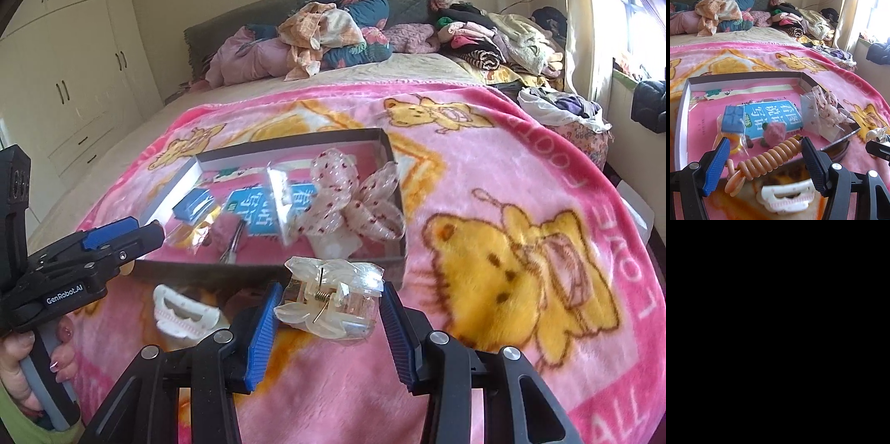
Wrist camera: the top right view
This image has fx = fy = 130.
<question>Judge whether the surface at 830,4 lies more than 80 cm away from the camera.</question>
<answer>Yes</answer>
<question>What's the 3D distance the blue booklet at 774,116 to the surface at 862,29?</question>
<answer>198.3 cm</answer>
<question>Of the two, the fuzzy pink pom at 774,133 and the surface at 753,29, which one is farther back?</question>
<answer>The surface at 753,29</answer>
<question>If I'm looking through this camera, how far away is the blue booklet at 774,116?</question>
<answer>25.1 cm</answer>
